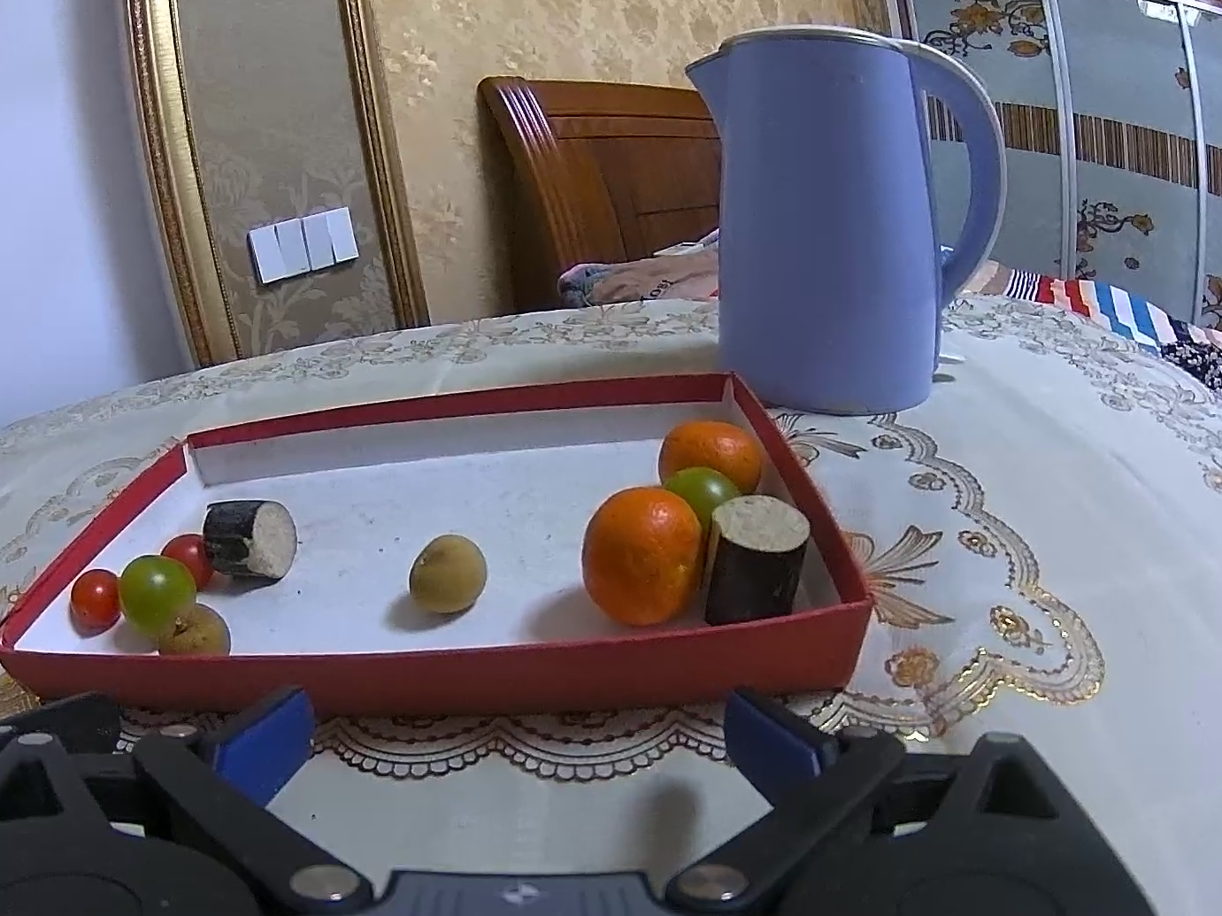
Query: Would the right arm have the shorter reach to the green fruit located at (x=156, y=588), if arms stood at the photo's left and right edges? Format: JSON
Result: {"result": "no"}
Query: If a report wrongly lists one of the small yellow-brown fruit located at (x=446, y=576) or the tall blue kettle located at (x=839, y=280) as the larger, which one does it list? Format: JSON
Result: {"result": "the small yellow-brown fruit"}
Query: Shooting from very close at one fixed distance, which of the tall blue kettle located at (x=839, y=280) or the small yellow-brown fruit located at (x=446, y=576) would need fewer photos stitched together to cover all of it? Format: JSON
Result: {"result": "the small yellow-brown fruit"}
Query: Looking from the camera, should the label 'the tall blue kettle located at (x=839, y=280) is on the right of the green fruit located at (x=156, y=588)' be rejected? Format: JSON
Result: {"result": "no"}
